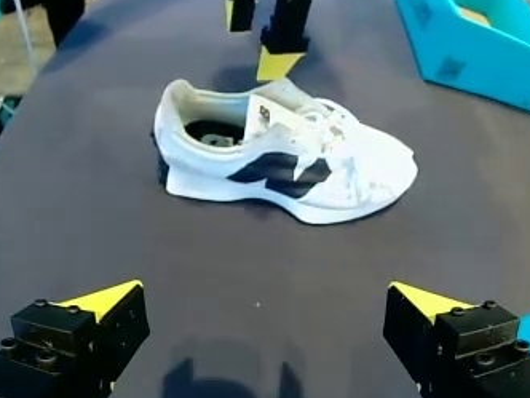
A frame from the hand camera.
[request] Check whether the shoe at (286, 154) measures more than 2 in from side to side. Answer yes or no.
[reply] yes
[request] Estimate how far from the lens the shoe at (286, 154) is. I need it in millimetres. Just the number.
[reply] 308
